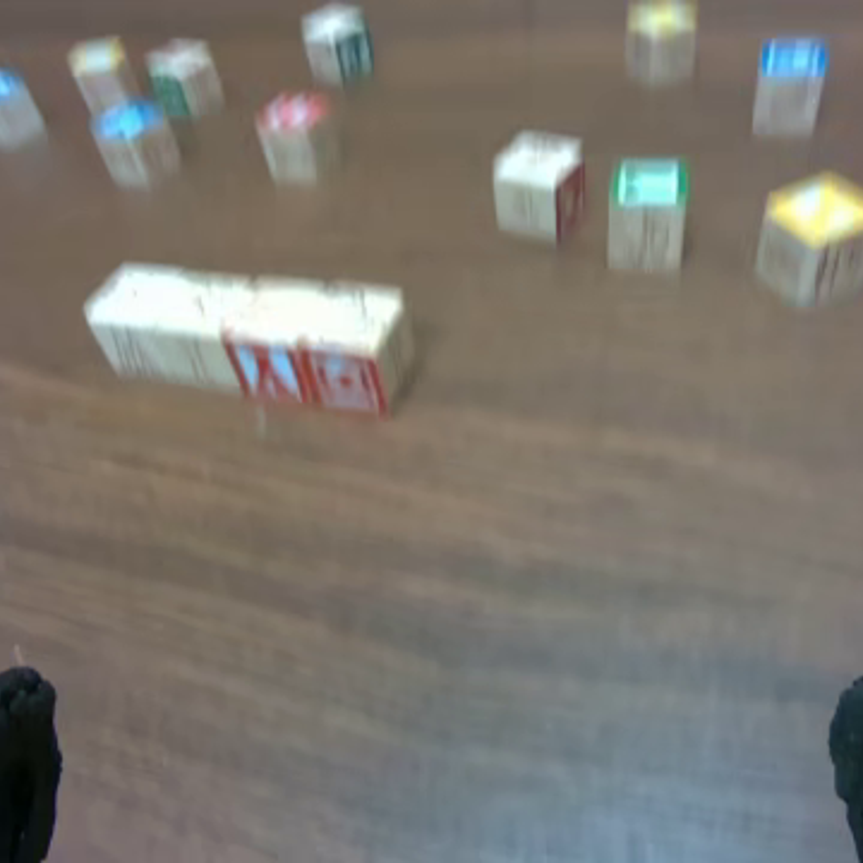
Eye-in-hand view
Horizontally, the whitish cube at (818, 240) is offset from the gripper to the right.
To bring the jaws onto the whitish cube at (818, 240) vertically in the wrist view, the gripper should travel 1.9 centimetres up.
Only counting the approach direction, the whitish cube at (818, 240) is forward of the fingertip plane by 20.2 centimetres.
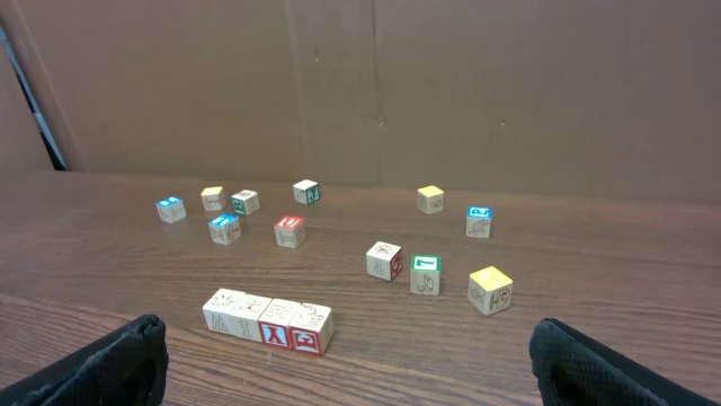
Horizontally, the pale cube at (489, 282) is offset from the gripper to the right.
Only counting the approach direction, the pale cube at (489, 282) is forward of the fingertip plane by 21.3 centimetres.
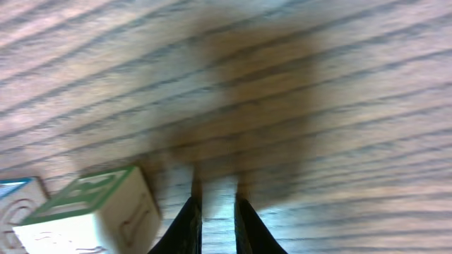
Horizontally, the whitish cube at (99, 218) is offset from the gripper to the left.
